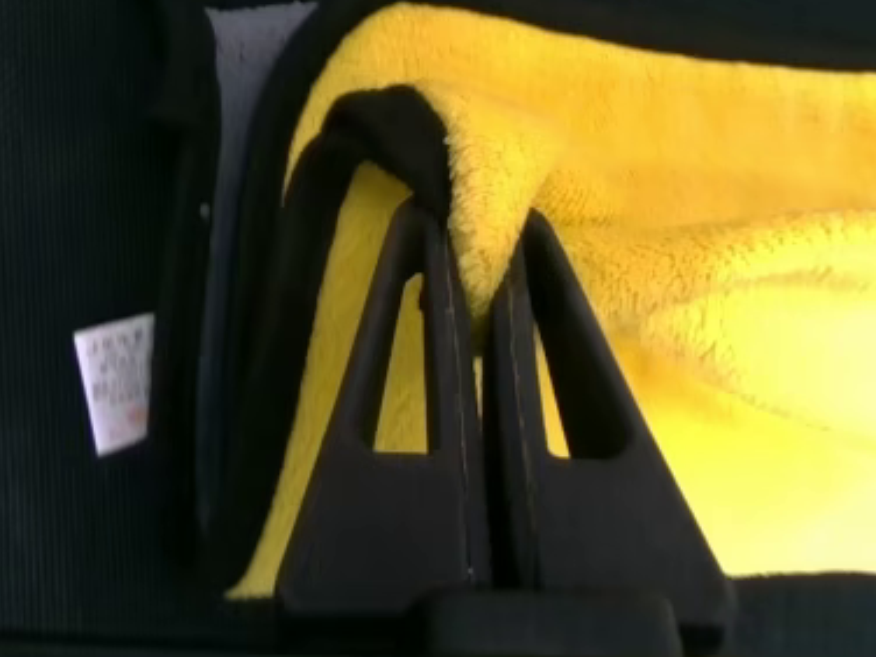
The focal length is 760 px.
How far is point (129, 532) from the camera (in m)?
0.151
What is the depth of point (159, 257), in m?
0.159
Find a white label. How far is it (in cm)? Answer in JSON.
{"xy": [117, 383], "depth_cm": 15.2}
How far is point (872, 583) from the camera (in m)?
0.225
